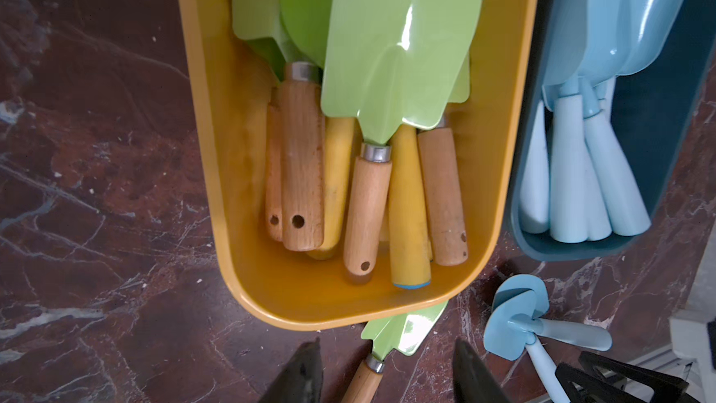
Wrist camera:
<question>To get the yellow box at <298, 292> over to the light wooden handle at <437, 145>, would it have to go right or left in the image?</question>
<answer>Right.</answer>
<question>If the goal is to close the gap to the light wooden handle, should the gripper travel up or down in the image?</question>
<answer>Up.</answer>
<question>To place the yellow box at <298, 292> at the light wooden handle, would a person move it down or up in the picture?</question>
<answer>Up.</answer>
